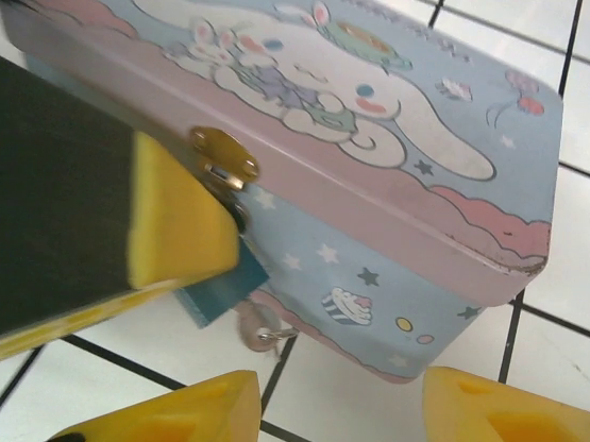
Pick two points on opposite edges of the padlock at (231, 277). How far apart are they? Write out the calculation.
Physical size ≈ 2.4 cm
Endpoints: (188, 313), (255, 258)
Size in pixels = √((255 − 188)² + (313 − 258)²) = 87 px
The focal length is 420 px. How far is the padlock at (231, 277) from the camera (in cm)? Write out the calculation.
Distance = focal length × physical size / size in pixels = 420 × 2.4 / 87 = 11.6 cm
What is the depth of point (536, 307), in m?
0.216
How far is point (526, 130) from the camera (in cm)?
14.7
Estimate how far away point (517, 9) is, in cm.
31.4
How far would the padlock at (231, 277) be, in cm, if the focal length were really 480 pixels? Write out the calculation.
Distance = focal length × physical size / size in pixels = 480 × 2.4 / 87 = 13.2 cm
